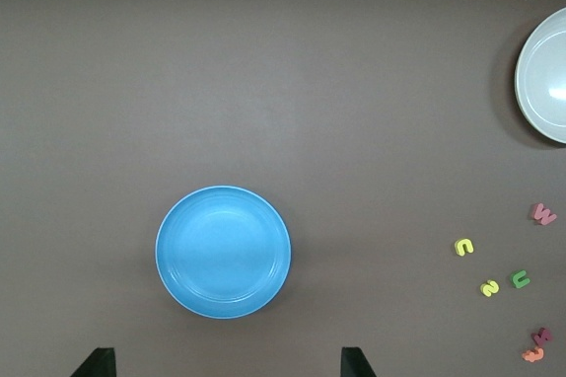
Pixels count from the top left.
* **left or right from the fingertips to the blue plate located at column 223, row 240:** left
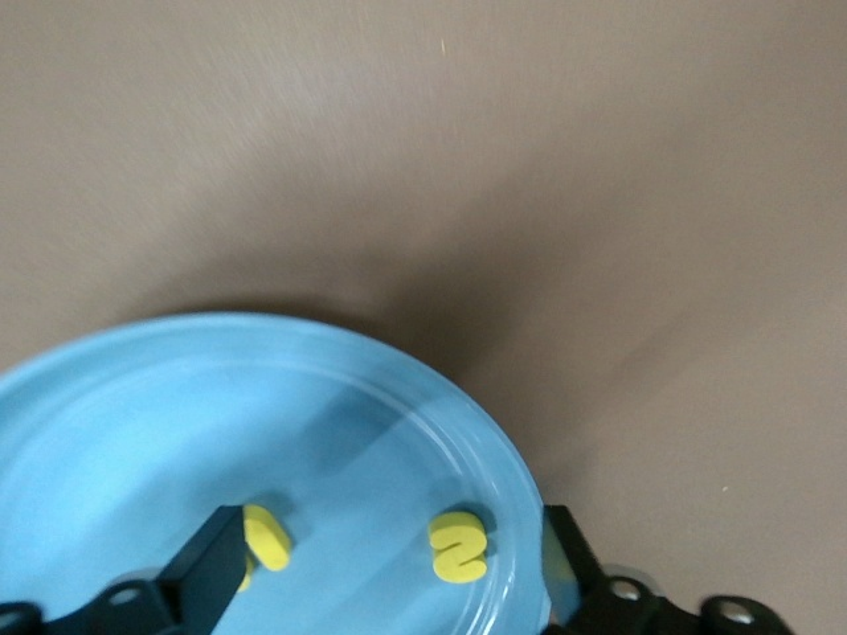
* **left or right from the fingertips to the blue plate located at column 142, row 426:** left
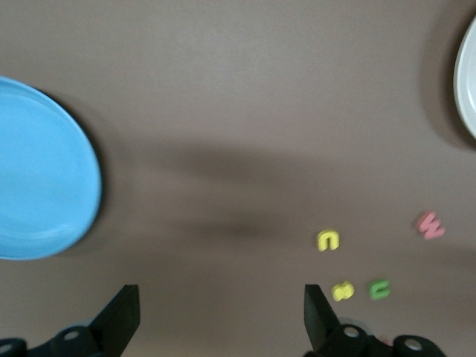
* **left or right from the fingertips to the blue plate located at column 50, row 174:** left
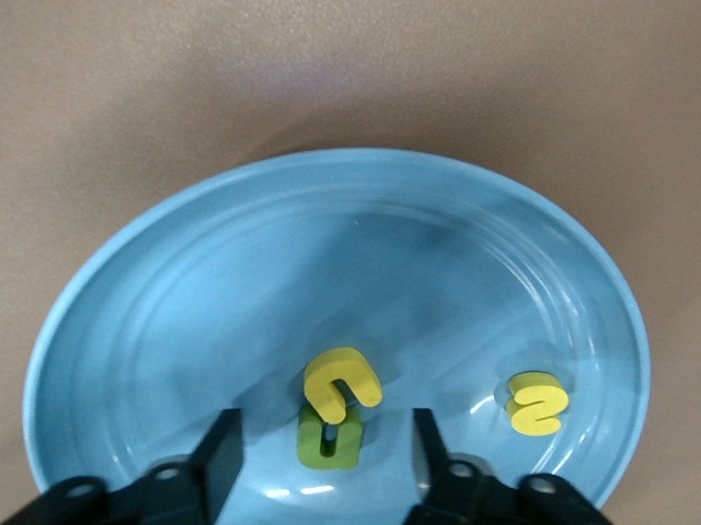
* **left or right from the fingertips to the blue plate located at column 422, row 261:** right
